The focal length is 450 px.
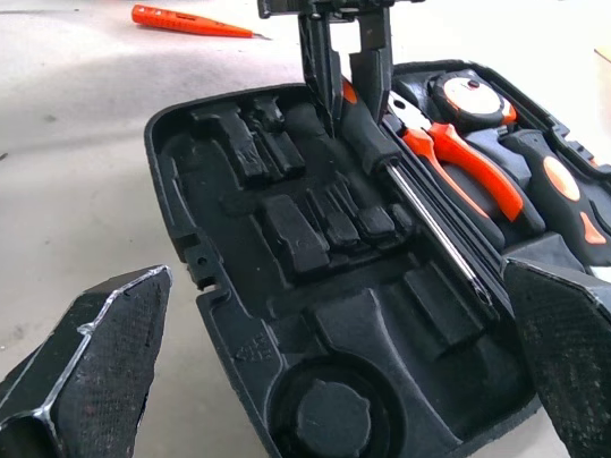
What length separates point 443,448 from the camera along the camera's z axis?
0.180 metres

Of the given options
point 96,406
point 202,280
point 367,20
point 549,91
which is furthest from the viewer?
point 549,91

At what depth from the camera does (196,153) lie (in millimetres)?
274

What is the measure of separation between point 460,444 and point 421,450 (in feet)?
0.051

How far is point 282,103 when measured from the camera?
299mm

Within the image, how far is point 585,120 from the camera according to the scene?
14.78 inches

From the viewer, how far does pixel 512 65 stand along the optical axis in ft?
1.370

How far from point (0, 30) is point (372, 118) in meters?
0.307

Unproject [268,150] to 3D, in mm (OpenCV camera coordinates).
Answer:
(-24, -49, 280)

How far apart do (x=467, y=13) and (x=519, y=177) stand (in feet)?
0.916

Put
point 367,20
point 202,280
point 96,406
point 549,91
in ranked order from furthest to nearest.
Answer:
point 549,91 → point 367,20 → point 202,280 → point 96,406

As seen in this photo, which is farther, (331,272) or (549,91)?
(549,91)

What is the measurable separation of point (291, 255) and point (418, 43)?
0.938 ft

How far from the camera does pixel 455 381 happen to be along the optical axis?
0.206 meters

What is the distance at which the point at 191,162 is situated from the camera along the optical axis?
0.882ft

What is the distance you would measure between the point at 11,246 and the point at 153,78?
165 mm

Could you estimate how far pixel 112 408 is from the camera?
0.227ft

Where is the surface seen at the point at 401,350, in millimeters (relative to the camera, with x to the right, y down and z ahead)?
(45, 57, 212)

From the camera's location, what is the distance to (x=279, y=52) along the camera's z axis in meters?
0.377

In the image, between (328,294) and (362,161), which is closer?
(328,294)

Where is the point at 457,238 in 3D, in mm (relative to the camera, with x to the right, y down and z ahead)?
(80, 5, 238)

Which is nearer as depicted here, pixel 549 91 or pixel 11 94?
pixel 11 94

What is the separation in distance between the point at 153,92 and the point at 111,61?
0.170 feet
